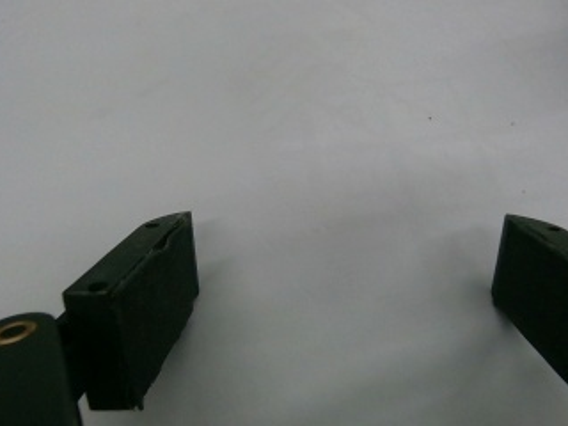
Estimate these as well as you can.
ok so the point at <414, 107> and the point at <197, 261>, which one is further away from the camera in this shot
A. the point at <414, 107>
B. the point at <197, 261>
Answer:
A
How far into the scene is the point at <6, 238>, counting from the camera?
A. 19.1 cm
B. 4.6 cm
C. 11.9 cm
D. 7.4 cm
Answer:
C
Need depth of the point at <419, 192> from the camera.
A. 42.4 cm
B. 22.4 cm
C. 11.8 cm
Answer:
C
Along the viewing direction, how far away is the point at <235, 341>?
A. 10.1 cm
B. 17.5 cm
Answer:
A
The point at <6, 238> is how far from the point at <4, 286>? Answer in centimeters.
Answer:
1.5 cm.
